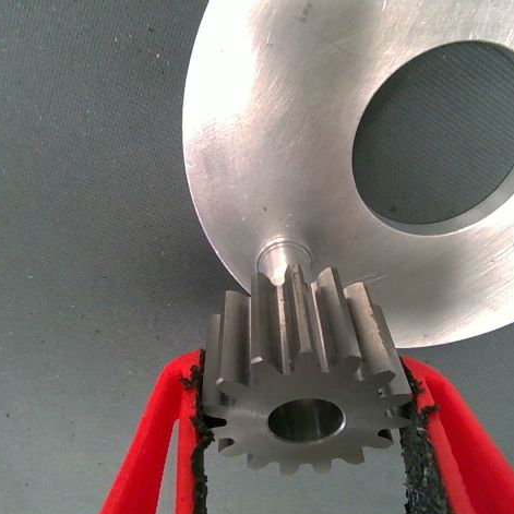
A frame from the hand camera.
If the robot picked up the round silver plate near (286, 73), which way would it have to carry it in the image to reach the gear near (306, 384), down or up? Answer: down
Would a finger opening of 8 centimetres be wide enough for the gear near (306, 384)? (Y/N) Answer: Y.
